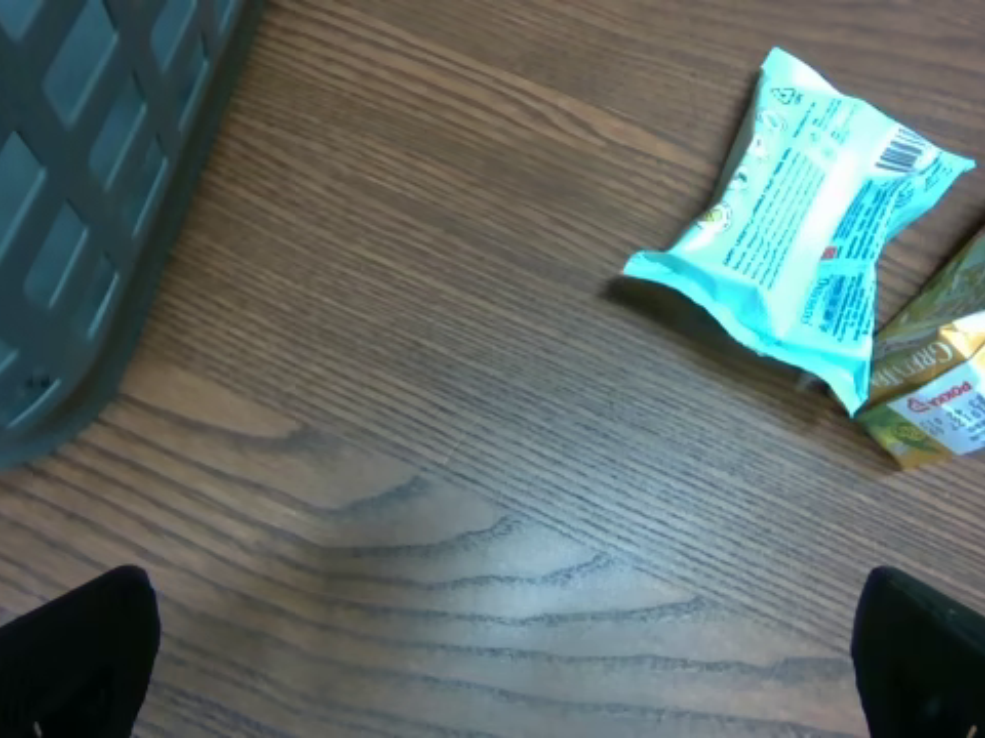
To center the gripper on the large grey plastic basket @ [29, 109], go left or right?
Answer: Left.
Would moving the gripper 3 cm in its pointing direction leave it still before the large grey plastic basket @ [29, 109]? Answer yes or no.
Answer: Yes.
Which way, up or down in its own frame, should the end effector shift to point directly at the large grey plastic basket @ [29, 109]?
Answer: Up.
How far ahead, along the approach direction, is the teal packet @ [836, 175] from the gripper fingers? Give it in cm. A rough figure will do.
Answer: About 17 cm.
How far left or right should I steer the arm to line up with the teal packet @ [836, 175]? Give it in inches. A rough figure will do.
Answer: Right by 5 in.
